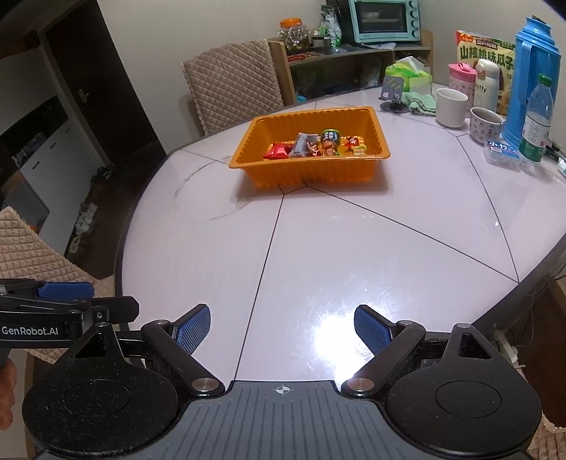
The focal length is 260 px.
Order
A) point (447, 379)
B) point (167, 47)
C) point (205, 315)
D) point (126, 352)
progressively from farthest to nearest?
point (167, 47) > point (205, 315) > point (126, 352) > point (447, 379)

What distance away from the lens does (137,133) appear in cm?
255.6

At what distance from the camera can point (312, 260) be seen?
37.0cm

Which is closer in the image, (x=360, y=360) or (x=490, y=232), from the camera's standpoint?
(x=360, y=360)

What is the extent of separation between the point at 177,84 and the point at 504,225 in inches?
61.92

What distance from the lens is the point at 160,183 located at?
60.8 centimetres

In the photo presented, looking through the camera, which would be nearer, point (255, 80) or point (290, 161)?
point (290, 161)

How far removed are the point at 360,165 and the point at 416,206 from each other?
116 millimetres

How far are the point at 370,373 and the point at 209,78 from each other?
135.6 centimetres

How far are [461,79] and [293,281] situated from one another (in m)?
0.676

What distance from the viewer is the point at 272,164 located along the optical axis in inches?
16.65

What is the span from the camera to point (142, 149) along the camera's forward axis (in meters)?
2.668

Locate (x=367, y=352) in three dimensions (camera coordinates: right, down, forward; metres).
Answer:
(0.096, 0.123, 0.275)

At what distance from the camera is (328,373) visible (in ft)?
0.887

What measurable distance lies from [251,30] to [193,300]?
143.6 cm

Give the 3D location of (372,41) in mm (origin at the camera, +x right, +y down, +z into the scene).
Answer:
(470, -1070, 1031)

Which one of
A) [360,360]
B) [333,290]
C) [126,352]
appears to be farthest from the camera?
[333,290]

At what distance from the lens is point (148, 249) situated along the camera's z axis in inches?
18.21

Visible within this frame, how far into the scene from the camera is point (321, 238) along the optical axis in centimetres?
39.2

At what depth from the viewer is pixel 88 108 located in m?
2.121

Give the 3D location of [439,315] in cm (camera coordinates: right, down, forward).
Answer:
(19.2, 8.7, 27.8)

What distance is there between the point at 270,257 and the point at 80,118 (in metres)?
3.251

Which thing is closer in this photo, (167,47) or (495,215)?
(495,215)
